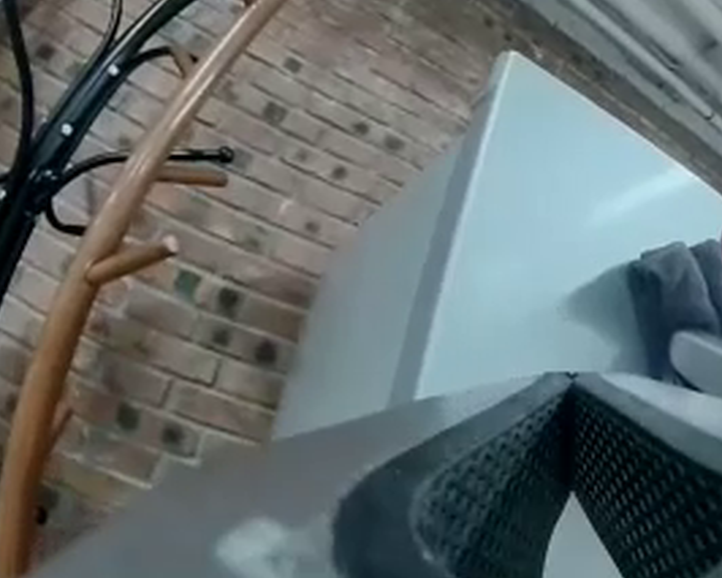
- Check: the fridge near column 557, row 270 nearer than 500 millimeters to camera? Return a boolean.
- True
- Could you work out the distance between the spot at pixel column 237, row 392 and the fridge near column 557, row 270?
- My estimate is 646 millimeters.
- Work out how far the spot at pixel column 462, row 23 is from the camera's viewpoint.
- 978 millimeters, roughly.
- Depth check: which is nearer the camera, the spot at pixel column 704, row 291 or the spot at pixel column 313, row 218?
- The spot at pixel column 704, row 291, I think.
